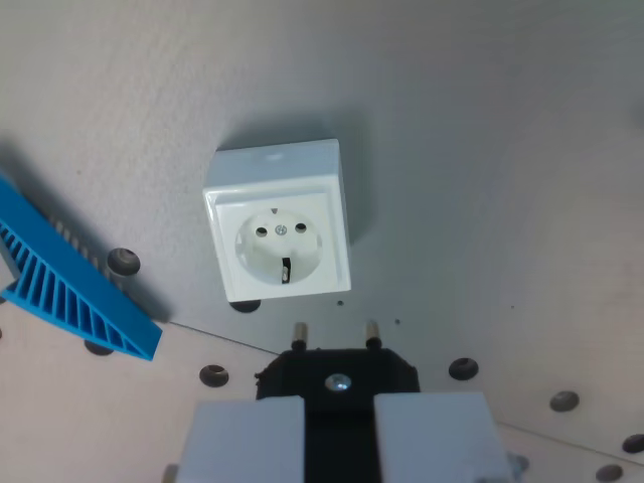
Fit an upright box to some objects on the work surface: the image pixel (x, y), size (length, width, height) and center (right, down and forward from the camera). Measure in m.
- white power socket: [277, 216], [0.061, 0.061, 0.050], [-0.018, -0.012, 0.298] m

